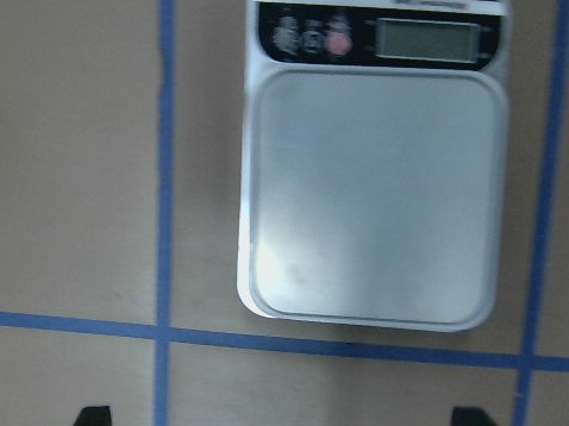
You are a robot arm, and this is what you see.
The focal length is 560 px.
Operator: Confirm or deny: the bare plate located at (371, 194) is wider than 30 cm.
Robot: no
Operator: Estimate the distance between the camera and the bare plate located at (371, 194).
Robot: approx. 33.4 cm
